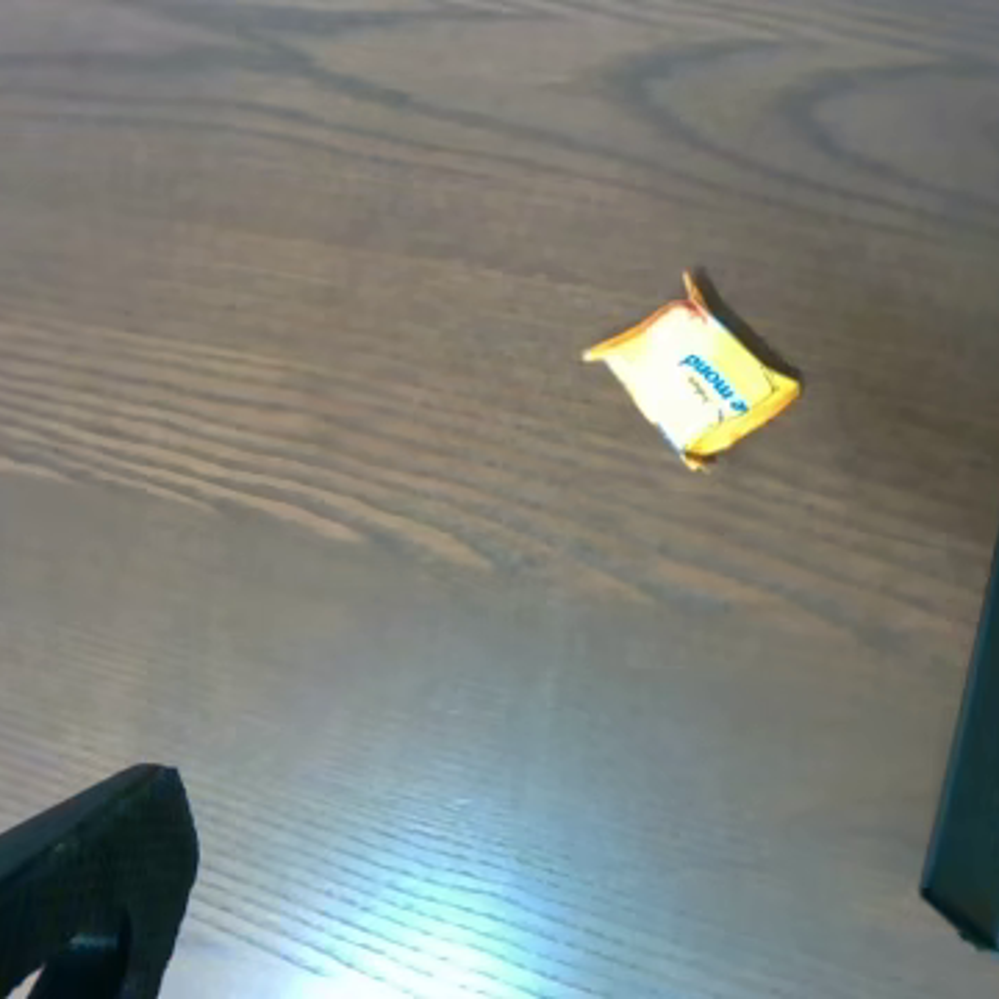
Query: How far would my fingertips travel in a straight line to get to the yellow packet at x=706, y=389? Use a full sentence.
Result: The yellow packet at x=706, y=389 sits 30.1 centimetres from the gripper's fingertips.
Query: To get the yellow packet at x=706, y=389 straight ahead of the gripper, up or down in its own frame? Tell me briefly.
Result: It's down in the gripper's frame.
